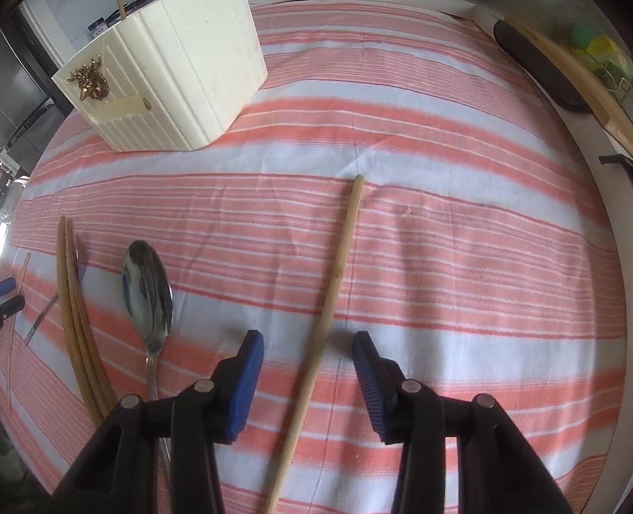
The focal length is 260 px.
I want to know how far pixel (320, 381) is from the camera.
117 millimetres
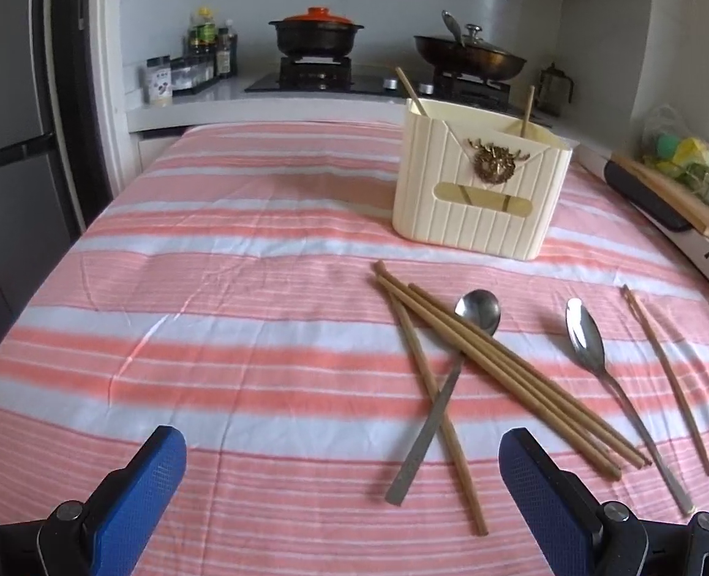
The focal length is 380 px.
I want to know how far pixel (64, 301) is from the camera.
258 millimetres
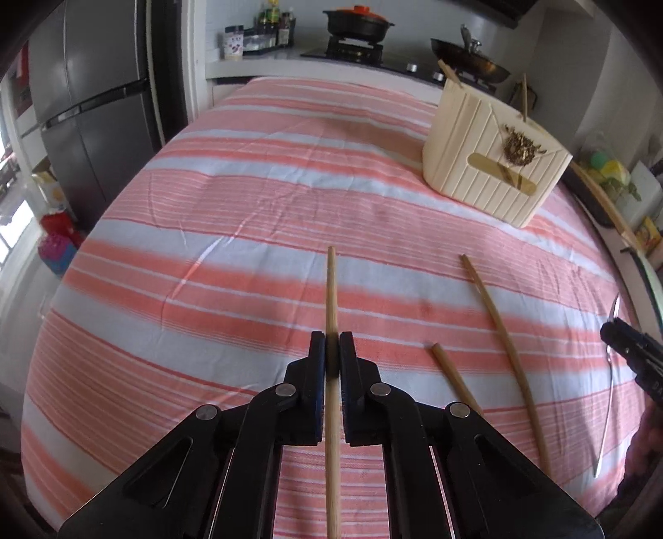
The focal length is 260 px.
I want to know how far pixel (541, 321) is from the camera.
182 millimetres
